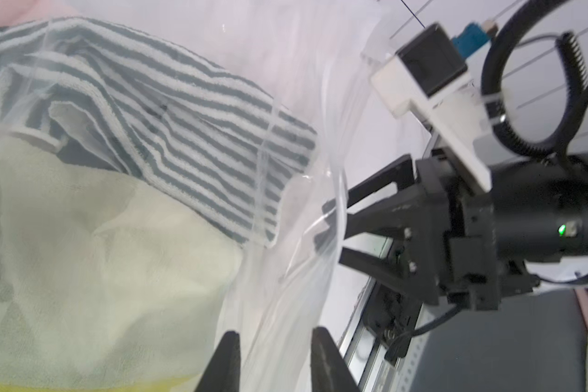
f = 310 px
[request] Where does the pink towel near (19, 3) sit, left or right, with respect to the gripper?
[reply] left
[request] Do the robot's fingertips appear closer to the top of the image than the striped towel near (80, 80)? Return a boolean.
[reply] false
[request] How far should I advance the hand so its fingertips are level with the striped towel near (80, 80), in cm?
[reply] 21.3 centimeters
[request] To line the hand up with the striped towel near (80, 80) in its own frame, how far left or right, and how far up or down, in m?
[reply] left: 0.158 meters / up: 0.026 meters
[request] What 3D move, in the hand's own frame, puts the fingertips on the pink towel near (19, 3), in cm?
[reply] left: 24.9 centimeters / up: 8.2 centimeters / forward: 29.3 centimeters
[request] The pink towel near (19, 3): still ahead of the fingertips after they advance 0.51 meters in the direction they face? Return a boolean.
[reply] false
